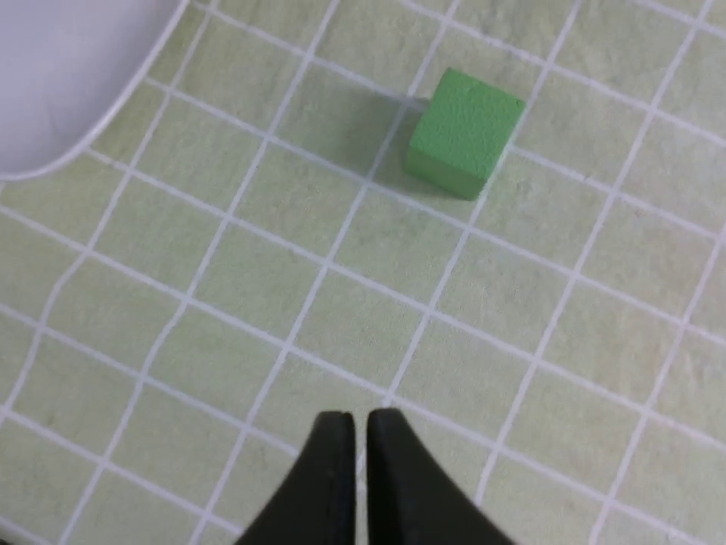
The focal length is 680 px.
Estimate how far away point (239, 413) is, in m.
0.292
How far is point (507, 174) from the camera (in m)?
0.298
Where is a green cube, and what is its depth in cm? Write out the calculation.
Pixel: (467, 123)
Opposite edges: (436, 185), (487, 84)
Size in the image = √((487 - 436)² + (185 - 84)²) = 113 px
True size ≈ 4.5 cm
Distance from the camera = focal length · true size / size in the image = 680 · 4.5 / 113 = 27.1 cm
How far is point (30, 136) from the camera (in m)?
0.305
